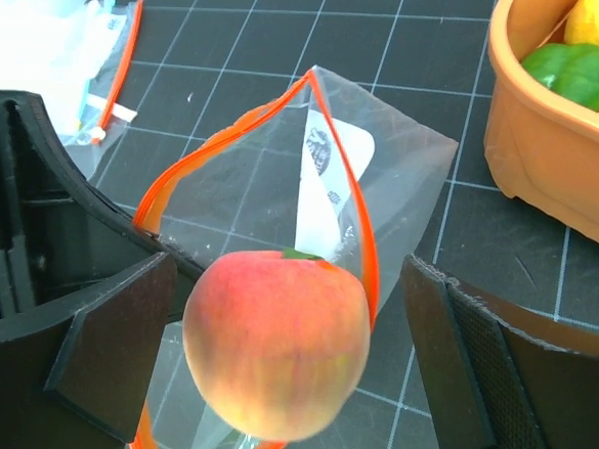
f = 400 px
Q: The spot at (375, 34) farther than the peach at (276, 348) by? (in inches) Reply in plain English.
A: 14.3 inches, approximately.
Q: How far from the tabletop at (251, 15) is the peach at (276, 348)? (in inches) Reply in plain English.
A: About 21.6 inches apart.
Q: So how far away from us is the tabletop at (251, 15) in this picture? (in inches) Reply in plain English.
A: Its depth is about 22.1 inches.
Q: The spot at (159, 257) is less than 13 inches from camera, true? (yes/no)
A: Yes.
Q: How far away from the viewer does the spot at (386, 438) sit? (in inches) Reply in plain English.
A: The spot at (386, 438) sits about 13.2 inches away.
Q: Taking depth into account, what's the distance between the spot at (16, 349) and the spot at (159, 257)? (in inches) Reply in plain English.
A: About 3.0 inches.
